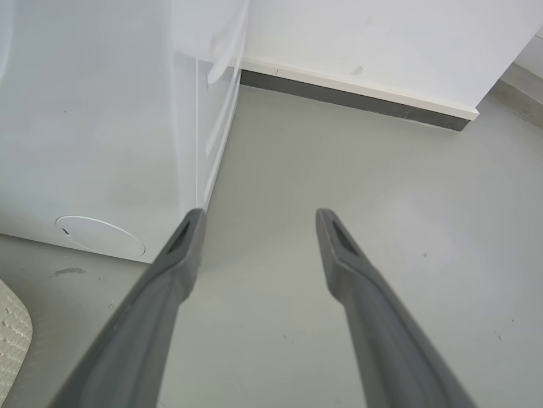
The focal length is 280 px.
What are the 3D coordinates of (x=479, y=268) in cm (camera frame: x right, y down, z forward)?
(41.5, 12.8, 57.1)

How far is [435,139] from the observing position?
821mm

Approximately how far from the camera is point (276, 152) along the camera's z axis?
2.184 ft

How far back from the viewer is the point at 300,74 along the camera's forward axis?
0.773 meters

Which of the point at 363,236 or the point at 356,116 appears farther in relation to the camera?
the point at 356,116

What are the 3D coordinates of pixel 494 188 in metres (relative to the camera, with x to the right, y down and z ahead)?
(0.574, -0.040, 0.736)

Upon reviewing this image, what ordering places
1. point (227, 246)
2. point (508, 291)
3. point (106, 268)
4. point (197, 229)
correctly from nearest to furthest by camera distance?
point (197, 229) → point (106, 268) → point (227, 246) → point (508, 291)

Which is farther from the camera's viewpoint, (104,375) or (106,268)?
(106,268)

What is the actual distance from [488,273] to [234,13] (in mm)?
660

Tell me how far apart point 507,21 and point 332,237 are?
2.825 ft

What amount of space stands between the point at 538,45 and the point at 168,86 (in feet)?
5.085

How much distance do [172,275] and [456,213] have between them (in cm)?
72.7

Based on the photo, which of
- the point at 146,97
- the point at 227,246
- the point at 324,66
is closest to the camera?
the point at 146,97

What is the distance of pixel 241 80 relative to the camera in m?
0.805

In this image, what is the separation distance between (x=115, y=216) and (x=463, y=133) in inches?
38.41

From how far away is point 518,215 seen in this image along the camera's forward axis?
2.273 ft

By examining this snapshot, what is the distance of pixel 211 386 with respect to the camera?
363 mm

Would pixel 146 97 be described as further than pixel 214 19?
No

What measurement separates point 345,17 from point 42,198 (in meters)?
0.715

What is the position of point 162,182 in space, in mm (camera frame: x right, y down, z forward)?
(-102, -21, 255)

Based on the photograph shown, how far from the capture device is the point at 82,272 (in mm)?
408

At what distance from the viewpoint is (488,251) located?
60.4 centimetres

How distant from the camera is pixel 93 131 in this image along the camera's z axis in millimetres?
210
